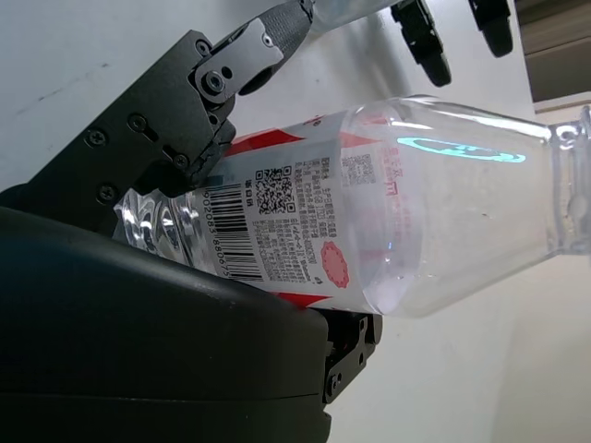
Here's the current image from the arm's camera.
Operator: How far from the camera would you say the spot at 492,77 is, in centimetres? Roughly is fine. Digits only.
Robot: 59
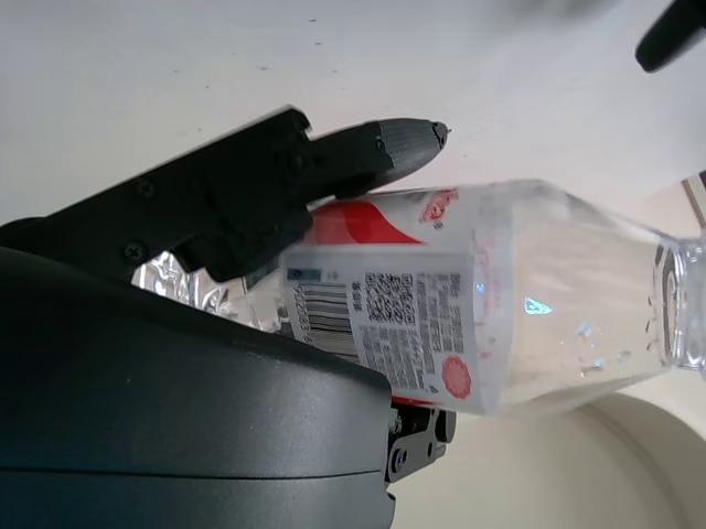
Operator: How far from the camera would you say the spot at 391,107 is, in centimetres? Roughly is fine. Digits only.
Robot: 27
